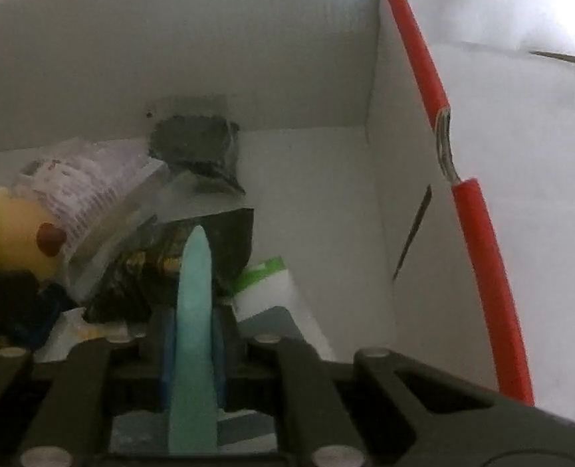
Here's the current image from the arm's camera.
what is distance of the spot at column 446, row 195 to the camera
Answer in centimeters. 15.2cm, roughly.
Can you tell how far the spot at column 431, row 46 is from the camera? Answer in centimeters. That's 32.8cm.
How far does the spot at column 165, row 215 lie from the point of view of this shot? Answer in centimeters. Estimated at 23.0cm.
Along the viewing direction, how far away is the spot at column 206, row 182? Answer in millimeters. Depth: 243mm.
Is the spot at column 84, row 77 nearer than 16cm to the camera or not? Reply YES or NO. NO
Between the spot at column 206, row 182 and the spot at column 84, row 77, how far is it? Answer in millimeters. Approximately 87mm.
